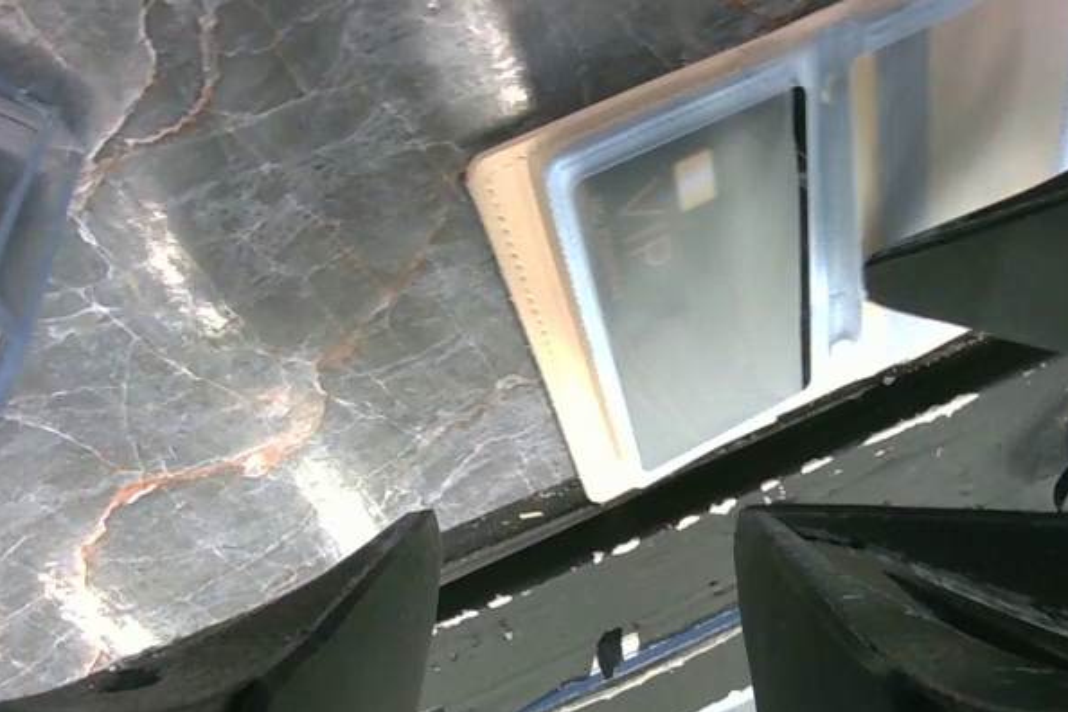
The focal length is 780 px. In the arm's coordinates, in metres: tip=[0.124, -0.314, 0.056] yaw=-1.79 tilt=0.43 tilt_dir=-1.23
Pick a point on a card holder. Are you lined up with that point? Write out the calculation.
Card holder: pixel (542, 290)
Spot straight below the gripper: (508, 388)
Offset right in the image ≈ 0.007 m
Offset up in the image ≈ 0.026 m
Image right, in the arm's axes = (cos(yaw), sin(yaw)) = (cos(-1.79), sin(-1.79)) = (-0.217, -0.976)
Image up, in the arm's axes = (-sin(yaw), cos(yaw)) = (0.976, -0.217)
Move = offset right × image right + offset up × image up = 0.007 × (-0.217, -0.976) + 0.026 × (0.976, -0.217) = (0.024, -0.012) m
Goal = tip + move = (0.124, -0.314) + (0.024, -0.012) = (0.148, -0.326) m
Length of the move = √(0.024² + (-0.012)²) = 0.027 m
Lined up (within 0.02 m)? 0.027 ≥ 0.02, so no
